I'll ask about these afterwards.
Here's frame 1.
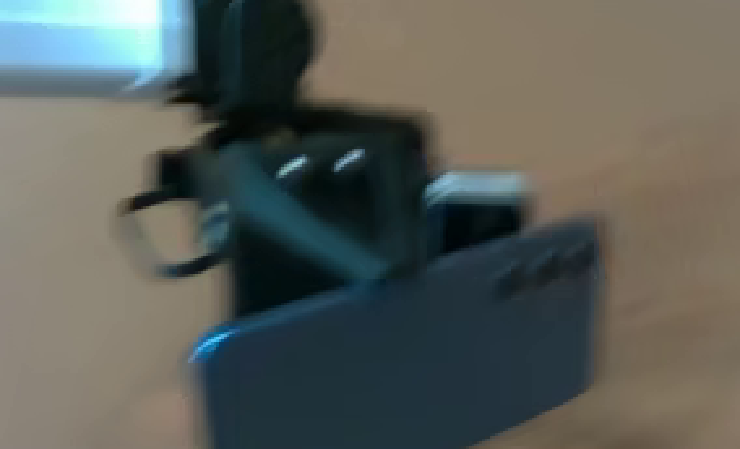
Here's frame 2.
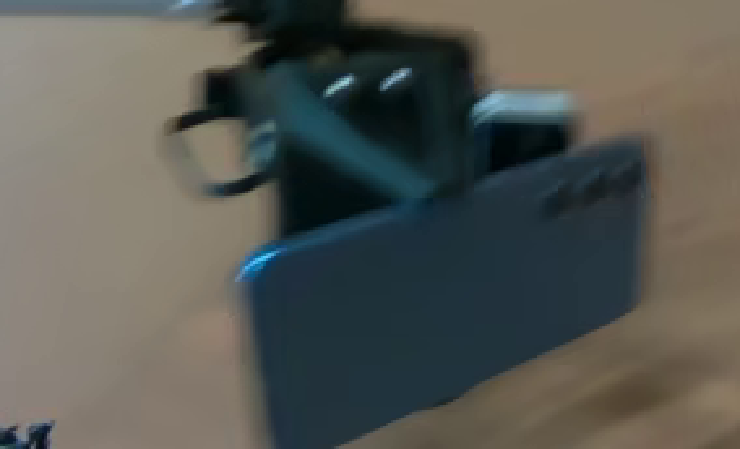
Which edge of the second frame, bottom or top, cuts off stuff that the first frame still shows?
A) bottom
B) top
B
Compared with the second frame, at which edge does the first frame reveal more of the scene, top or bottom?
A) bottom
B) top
B
